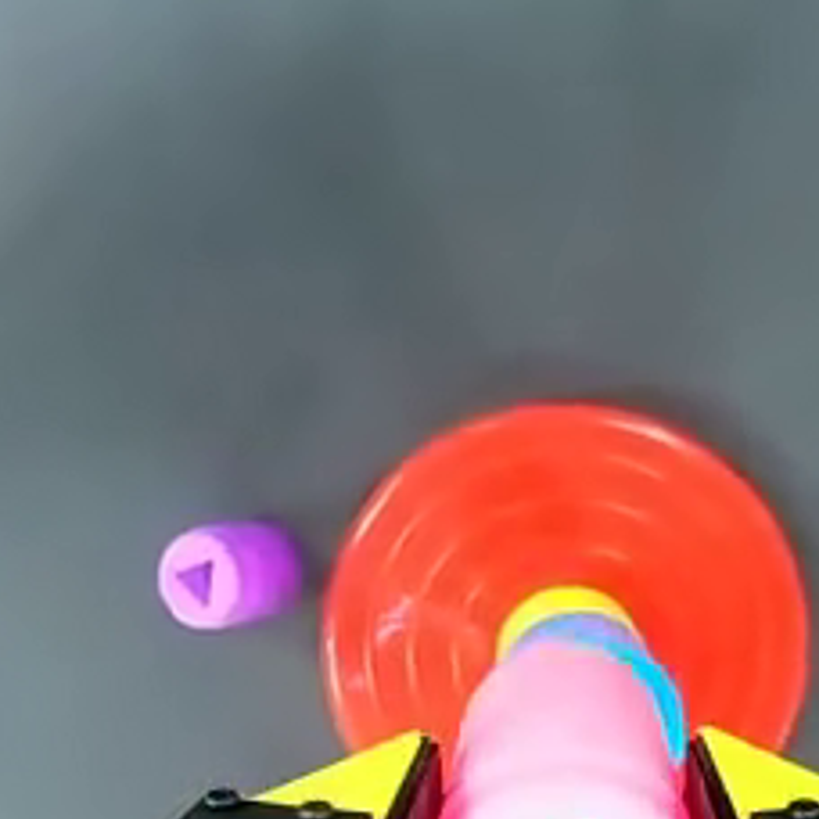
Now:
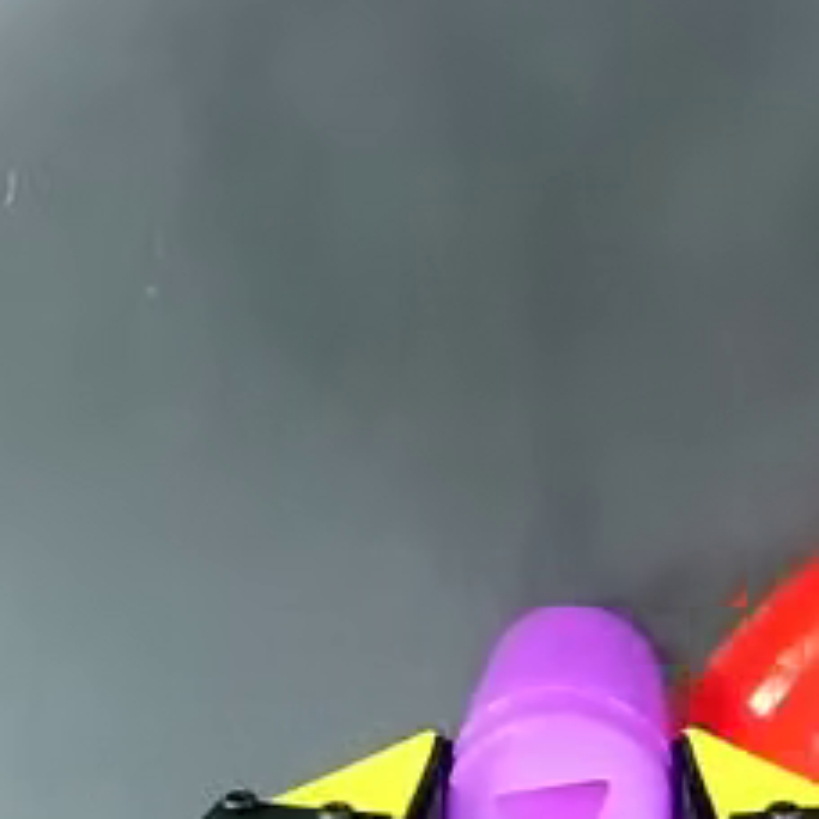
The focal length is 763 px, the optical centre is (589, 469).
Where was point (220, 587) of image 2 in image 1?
[109, 526]
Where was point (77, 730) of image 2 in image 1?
[39, 630]
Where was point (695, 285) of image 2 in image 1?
[322, 324]
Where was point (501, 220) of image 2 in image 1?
[225, 308]
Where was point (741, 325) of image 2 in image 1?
[349, 340]
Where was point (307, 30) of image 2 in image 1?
[124, 215]
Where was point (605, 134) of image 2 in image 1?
[273, 249]
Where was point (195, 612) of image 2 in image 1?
[98, 542]
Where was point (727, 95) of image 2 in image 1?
[337, 209]
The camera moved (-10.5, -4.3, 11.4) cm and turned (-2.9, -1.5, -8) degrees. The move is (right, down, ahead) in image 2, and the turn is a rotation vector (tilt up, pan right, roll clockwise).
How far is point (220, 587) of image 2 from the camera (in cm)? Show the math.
Match in image 1: (109, 526)
Lens distortion: too large to triangulate
Depth ~ 15.1 cm
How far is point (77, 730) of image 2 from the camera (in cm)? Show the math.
Match in image 1: (39, 630)
Lens distortion: too large to triangulate
Depth ~ 15.0 cm
